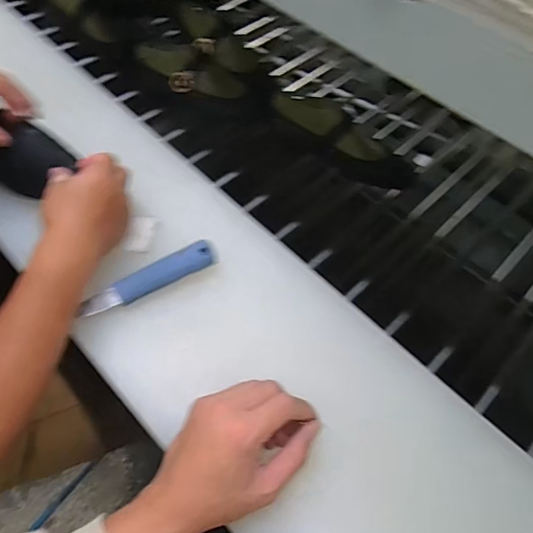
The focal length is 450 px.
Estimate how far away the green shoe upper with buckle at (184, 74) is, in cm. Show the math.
Edge pixels: (136, 50), (244, 91)
True size ≈ 18.3 cm
Size in the image = sqrt((244 - 136)^2 + (91 - 50)^2) = 116 px
Distance = focal length * true size / size in the image = 450 * 18.3 / 116 = 71.0 cm
